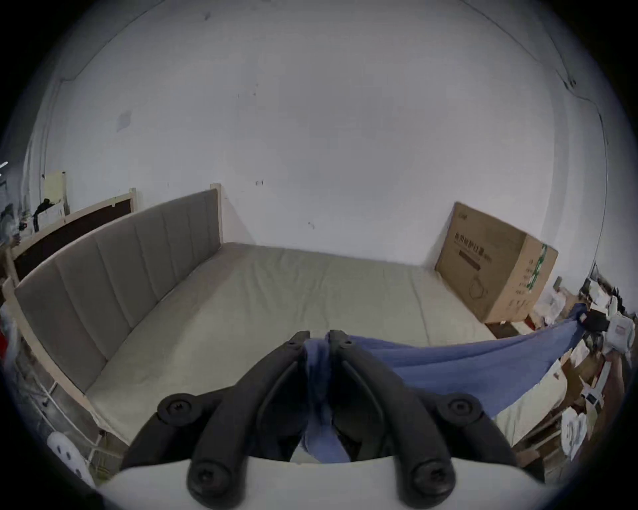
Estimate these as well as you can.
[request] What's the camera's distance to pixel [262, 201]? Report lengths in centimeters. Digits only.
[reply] 106.9
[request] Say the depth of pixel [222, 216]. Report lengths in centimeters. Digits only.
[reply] 111.0
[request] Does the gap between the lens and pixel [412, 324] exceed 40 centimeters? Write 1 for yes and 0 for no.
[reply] 1
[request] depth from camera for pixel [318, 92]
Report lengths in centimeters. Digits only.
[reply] 78.9
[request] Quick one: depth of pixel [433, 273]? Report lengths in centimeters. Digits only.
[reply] 113.4
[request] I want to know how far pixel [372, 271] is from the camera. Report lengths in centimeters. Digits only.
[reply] 104.5
